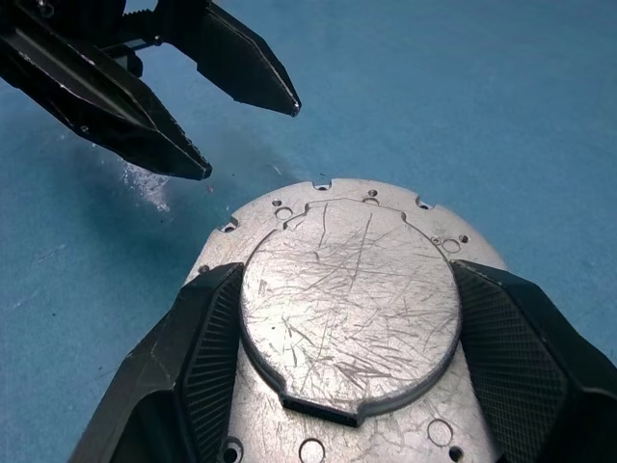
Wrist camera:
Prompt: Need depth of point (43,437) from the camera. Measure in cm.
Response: Approx. 11.6 cm

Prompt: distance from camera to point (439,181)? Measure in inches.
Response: Approx. 7.5 in

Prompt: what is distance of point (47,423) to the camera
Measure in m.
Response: Approx. 0.118 m

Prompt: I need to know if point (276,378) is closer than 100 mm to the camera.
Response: Yes

